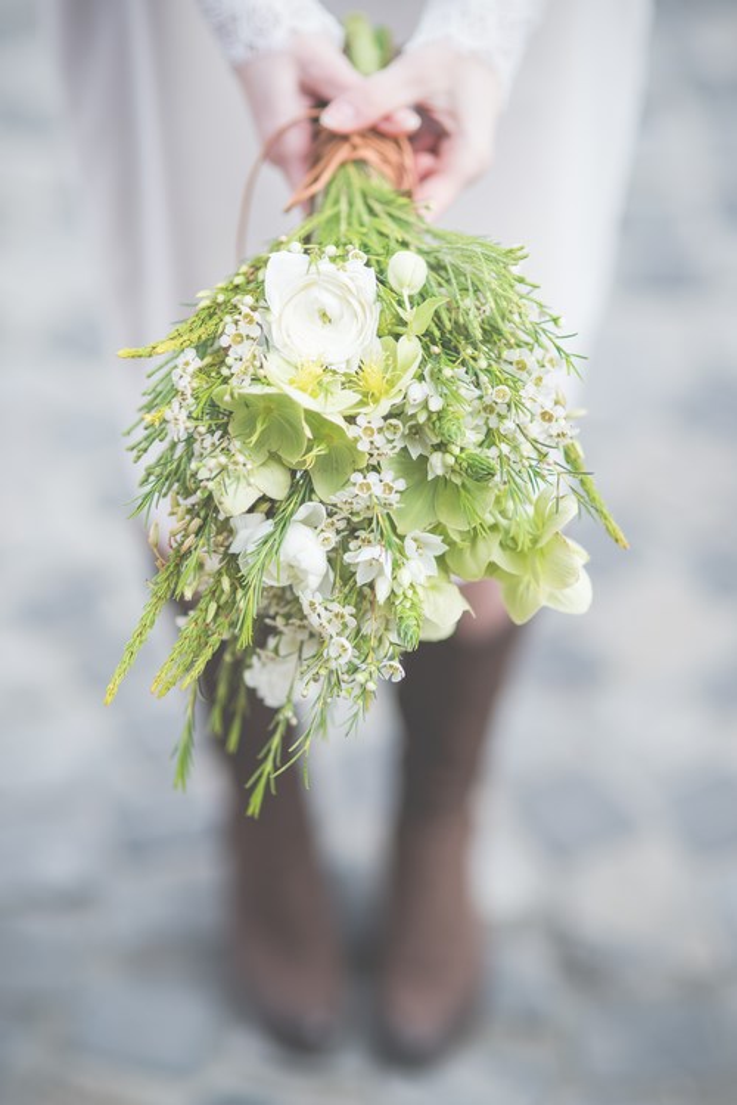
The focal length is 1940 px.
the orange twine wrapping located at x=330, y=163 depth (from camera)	111.6 cm.
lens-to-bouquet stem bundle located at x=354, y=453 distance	95.8 cm.
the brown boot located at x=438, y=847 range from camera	158.3 cm.
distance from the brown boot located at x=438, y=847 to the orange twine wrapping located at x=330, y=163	66.3 cm.
